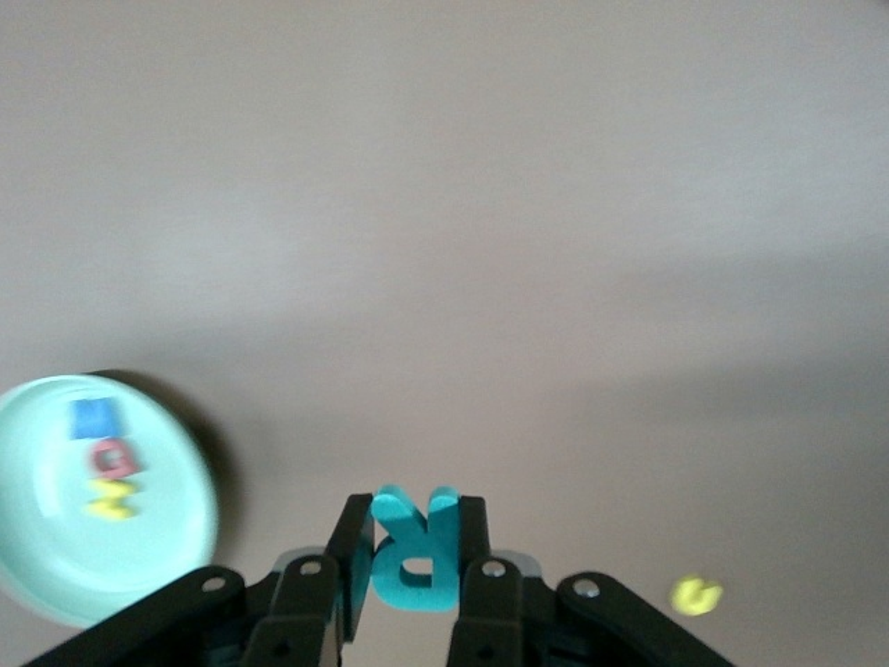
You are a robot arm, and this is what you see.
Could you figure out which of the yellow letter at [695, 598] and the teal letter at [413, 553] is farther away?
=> The yellow letter
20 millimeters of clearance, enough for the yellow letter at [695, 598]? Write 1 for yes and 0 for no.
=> 0
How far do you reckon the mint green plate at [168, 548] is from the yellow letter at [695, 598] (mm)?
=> 397 millimeters
